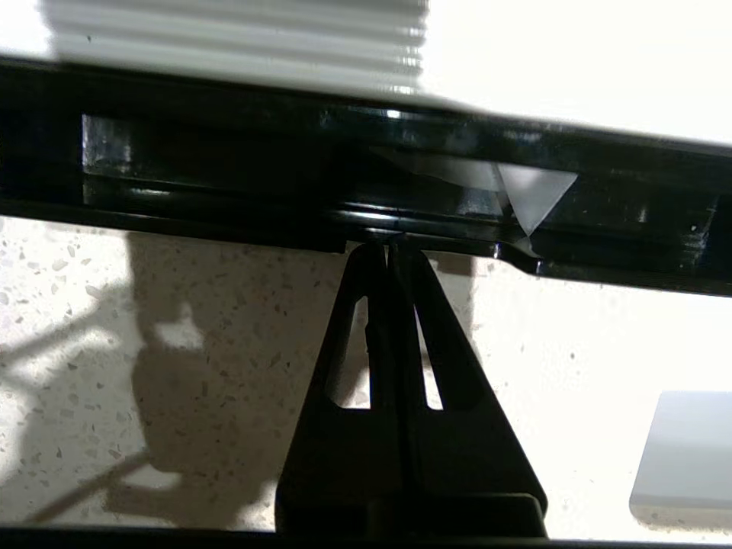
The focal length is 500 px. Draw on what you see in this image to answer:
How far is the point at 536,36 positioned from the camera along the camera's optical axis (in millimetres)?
103

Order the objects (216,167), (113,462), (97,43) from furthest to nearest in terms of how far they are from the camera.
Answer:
(113,462), (216,167), (97,43)

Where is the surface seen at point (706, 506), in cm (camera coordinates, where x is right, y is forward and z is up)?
(15.0, 22.2, -10.3)

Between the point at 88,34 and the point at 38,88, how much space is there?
0.048 ft

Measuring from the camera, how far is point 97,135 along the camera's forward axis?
135 millimetres

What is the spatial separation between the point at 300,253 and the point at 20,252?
94 millimetres

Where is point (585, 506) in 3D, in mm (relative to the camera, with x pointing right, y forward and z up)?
(95, 216, -101)

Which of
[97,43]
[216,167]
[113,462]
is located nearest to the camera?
[97,43]

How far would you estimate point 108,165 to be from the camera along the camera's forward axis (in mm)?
139

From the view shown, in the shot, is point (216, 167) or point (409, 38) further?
point (216, 167)

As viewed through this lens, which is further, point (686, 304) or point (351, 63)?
point (686, 304)

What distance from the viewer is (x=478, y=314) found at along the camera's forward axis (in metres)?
0.187

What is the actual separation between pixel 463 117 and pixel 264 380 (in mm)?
122

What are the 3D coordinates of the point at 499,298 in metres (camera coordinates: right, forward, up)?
(0.049, 0.186, -0.009)

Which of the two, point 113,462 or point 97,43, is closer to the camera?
point 97,43

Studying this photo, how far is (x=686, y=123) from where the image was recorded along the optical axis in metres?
0.110

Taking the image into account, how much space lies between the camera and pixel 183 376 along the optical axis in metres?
0.180

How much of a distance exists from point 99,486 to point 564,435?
18.8 cm

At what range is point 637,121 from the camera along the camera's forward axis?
109 millimetres

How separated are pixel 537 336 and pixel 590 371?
2.8 cm

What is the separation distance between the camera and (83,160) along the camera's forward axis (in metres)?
0.137

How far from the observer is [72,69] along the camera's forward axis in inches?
3.73
